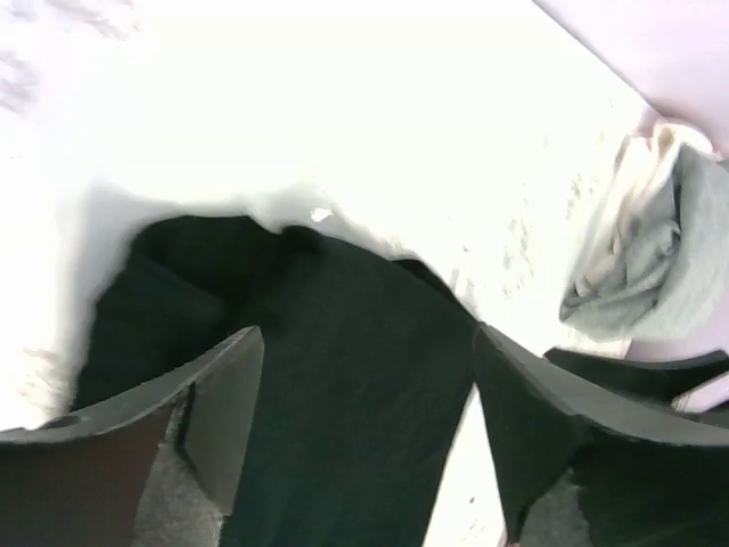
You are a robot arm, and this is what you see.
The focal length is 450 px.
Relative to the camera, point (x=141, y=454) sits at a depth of 7.1 centimeters.
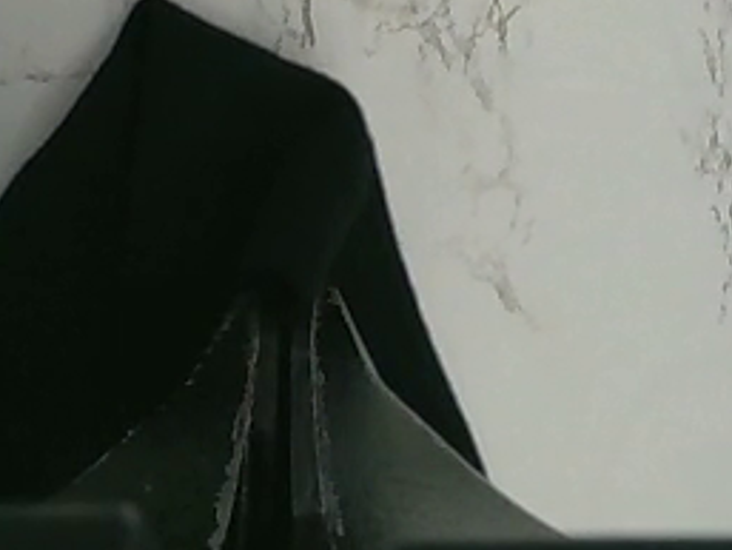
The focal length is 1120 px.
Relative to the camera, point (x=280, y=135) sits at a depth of 14.8 centimeters.
